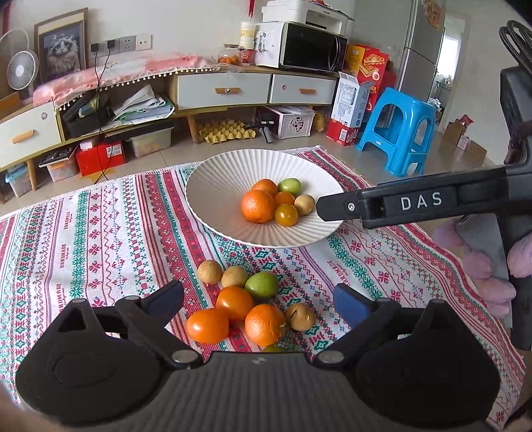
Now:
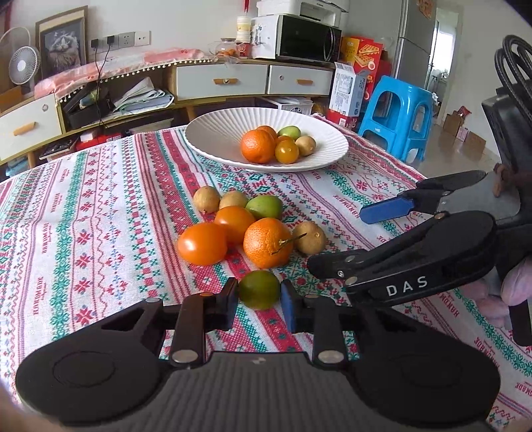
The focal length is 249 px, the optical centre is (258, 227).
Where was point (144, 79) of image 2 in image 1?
[145, 87]
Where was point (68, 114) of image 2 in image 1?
[68, 122]
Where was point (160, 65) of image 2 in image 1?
[161, 74]
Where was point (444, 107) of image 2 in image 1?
[446, 114]
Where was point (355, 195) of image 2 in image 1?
[349, 259]
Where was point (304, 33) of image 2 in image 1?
[309, 41]
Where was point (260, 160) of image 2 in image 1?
[259, 221]
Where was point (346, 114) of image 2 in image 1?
[347, 124]
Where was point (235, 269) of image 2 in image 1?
[236, 345]
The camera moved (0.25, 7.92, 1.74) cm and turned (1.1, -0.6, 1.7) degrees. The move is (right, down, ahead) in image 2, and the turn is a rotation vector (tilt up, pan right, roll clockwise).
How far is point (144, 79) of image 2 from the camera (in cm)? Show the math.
Match in image 1: (145, 87)
Lens distortion: too large to triangulate
Estimated depth ≈ 89.1 cm
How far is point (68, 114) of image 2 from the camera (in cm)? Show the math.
Match in image 1: (68, 122)
Lens distortion: too large to triangulate
Estimated depth ≈ 73.1 cm
